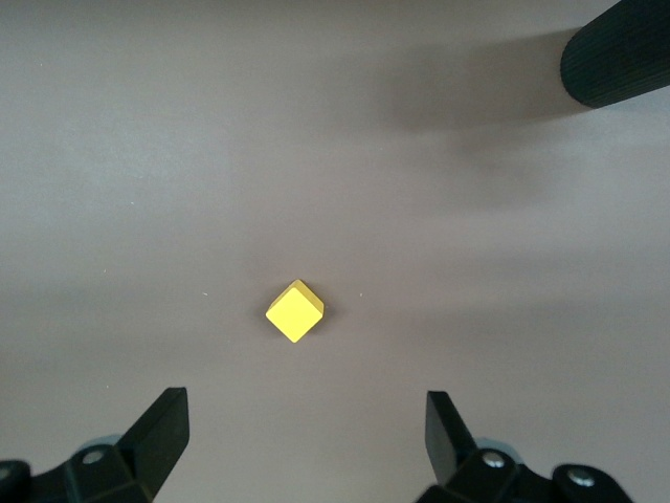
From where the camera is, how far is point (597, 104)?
1.544ft

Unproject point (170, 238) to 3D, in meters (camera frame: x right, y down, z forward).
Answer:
(-0.211, -0.019, 0.509)

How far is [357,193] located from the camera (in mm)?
500

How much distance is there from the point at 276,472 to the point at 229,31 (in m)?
0.570

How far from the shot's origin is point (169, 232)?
20.00 inches

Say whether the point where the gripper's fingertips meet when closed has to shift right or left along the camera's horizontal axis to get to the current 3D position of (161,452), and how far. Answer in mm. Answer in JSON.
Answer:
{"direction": "left", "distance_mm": 45}

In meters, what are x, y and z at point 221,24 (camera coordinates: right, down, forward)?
(-0.137, -0.269, 0.472)

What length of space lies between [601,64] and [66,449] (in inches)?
31.62

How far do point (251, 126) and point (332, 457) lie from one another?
1.468ft

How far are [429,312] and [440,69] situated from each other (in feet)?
0.976

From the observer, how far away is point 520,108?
1.589ft

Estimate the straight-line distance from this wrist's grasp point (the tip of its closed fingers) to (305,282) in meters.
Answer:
0.354

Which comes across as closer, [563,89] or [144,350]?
[563,89]

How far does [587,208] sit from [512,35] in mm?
228

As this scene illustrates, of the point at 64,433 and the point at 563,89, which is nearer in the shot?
the point at 563,89

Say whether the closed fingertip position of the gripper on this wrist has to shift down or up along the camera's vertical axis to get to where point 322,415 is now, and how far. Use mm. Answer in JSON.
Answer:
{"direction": "down", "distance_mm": 158}

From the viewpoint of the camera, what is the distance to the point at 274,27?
0.473m

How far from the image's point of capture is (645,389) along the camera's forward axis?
535 millimetres

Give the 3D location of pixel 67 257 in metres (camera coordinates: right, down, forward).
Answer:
(-0.345, 0.005, 0.513)

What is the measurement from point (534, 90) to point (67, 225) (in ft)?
1.967

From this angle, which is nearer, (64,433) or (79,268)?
(79,268)

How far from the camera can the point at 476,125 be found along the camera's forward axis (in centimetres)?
48.7

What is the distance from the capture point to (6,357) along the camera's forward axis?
53.3cm

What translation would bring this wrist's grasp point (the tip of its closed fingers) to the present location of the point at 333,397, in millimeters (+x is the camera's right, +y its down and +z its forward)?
(5, 133, 375)

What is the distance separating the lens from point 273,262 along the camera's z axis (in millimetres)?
513
